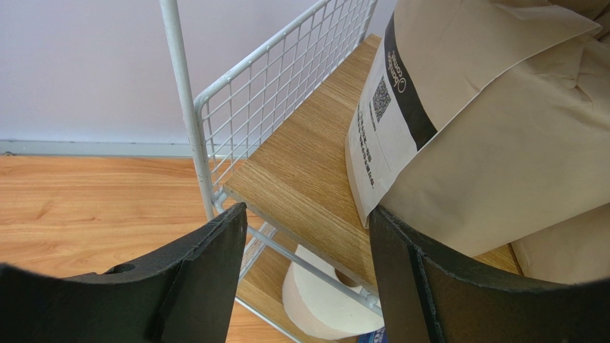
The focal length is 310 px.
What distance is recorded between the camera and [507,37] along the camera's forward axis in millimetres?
79

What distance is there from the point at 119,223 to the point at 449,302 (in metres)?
0.42

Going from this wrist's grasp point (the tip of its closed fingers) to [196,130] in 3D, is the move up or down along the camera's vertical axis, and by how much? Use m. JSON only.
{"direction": "up", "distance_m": 0.035}

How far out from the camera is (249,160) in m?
0.18

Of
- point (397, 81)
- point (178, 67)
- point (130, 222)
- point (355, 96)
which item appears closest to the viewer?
point (178, 67)

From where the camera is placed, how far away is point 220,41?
35.1cm

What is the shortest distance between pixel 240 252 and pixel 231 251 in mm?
20

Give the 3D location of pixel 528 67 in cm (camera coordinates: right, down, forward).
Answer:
(5.4, -2.6, 7.5)

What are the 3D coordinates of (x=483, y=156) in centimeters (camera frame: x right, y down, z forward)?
(5.4, -0.6, 9.5)

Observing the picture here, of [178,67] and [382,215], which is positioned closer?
[178,67]

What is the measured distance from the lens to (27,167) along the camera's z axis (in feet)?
1.33

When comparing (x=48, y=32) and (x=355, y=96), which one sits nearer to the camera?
(x=355, y=96)

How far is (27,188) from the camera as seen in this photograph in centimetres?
39.2

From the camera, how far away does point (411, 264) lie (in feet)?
0.30

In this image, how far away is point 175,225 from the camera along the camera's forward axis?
0.40 meters

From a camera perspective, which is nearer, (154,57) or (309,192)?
(309,192)

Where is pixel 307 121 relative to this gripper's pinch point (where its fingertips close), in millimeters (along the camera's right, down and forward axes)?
(-1, -53, 50)

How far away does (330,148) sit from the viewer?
0.624 ft

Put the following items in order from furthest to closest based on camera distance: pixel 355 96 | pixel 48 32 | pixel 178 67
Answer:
pixel 48 32
pixel 355 96
pixel 178 67

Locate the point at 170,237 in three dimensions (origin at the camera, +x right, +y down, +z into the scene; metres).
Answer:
(-0.176, 0.080, 0.390)

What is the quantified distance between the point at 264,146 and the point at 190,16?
8.92 inches

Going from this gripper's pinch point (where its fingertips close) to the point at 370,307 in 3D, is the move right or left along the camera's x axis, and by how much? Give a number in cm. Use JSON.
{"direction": "right", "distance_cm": 3.2}

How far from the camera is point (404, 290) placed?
96 millimetres

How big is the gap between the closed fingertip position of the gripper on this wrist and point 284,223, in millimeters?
18

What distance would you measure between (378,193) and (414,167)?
27mm

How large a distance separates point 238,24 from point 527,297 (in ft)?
1.18

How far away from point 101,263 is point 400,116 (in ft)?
1.29
